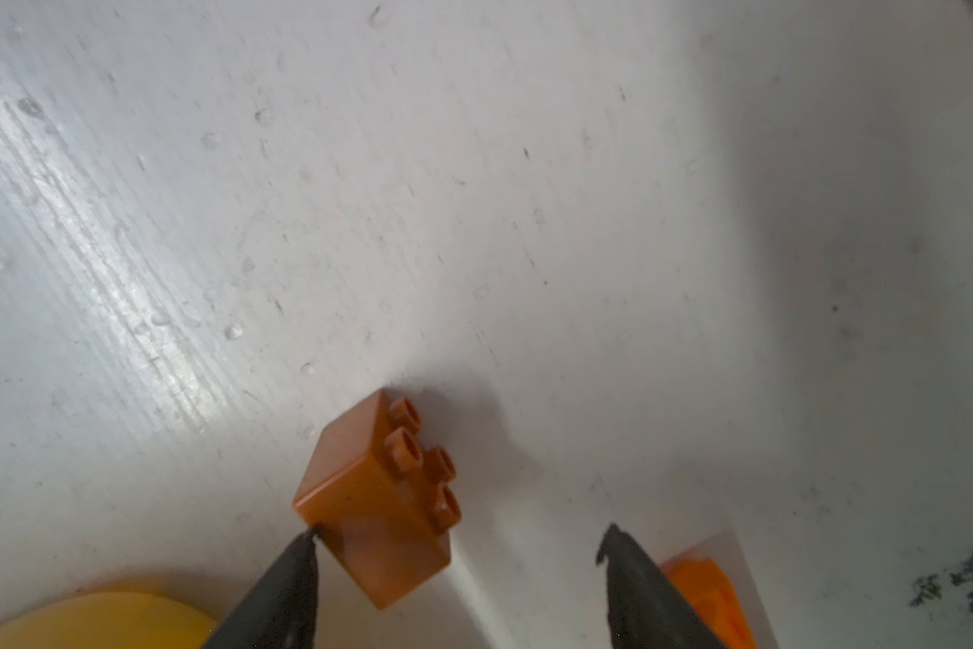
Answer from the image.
Centring the yellow tray at pixel <41, 638> horizontally in the photo means moving it to the right.
The way the yellow tray at pixel <41, 638> must go, vertically in the frame, to land at the brown block at pixel <375, 510> is up.
If the yellow tray at pixel <41, 638> were picked up and set down at the brown block at pixel <375, 510>, it would have traveled across the image to the right.
